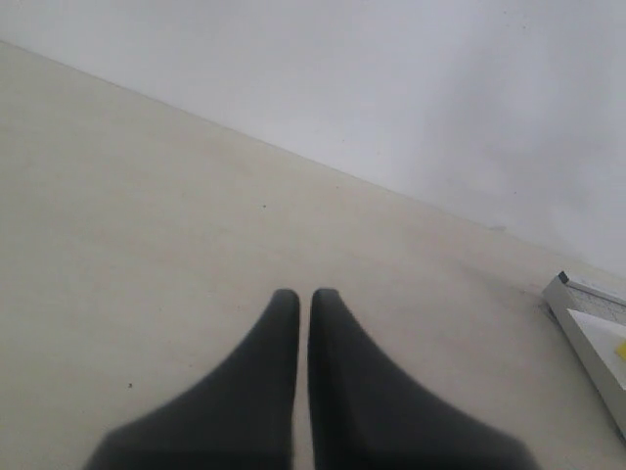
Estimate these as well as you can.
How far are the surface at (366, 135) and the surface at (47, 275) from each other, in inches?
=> Approx. 17.4 inches
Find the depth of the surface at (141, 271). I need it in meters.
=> Approx. 0.401 meters
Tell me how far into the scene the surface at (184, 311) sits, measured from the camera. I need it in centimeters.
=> Approx. 38.2 centimeters
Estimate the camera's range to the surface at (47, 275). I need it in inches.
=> Approx. 14.3 inches
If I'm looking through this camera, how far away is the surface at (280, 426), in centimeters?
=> Approx. 6.0 centimeters
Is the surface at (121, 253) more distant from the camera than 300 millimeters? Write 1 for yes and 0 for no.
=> 1
